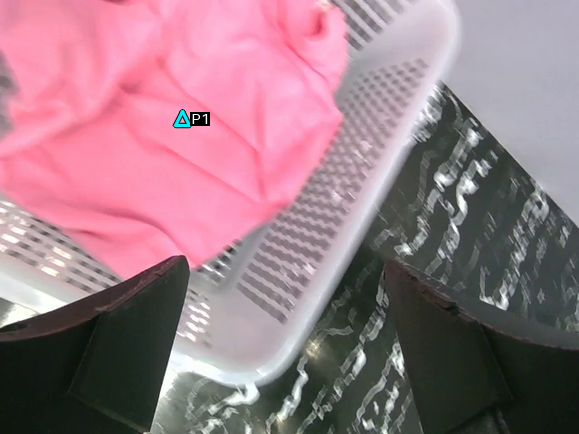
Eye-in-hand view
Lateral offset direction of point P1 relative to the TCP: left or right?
left
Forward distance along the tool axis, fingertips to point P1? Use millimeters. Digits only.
167
